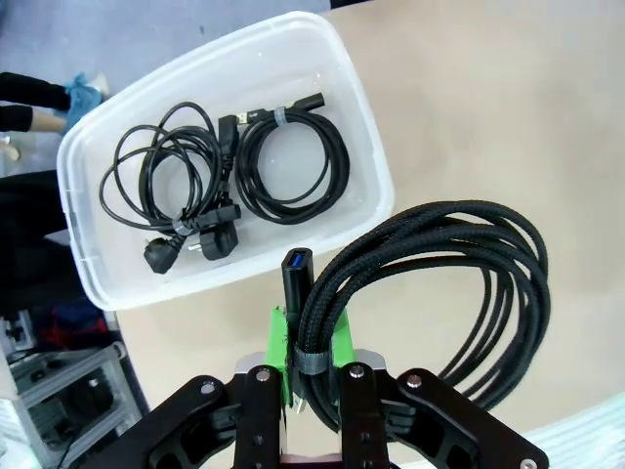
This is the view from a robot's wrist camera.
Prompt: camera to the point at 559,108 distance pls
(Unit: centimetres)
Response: About 33.6 centimetres from the camera.

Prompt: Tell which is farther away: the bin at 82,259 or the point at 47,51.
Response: The point at 47,51 is the more distant one.

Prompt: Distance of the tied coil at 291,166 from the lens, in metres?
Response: About 0.386 metres.

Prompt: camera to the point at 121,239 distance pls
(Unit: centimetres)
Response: Somewhere near 39.6 centimetres.

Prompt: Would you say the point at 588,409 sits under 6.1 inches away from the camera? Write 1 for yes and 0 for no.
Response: 0

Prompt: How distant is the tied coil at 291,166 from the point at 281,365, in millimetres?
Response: Around 300 millimetres, point to point.

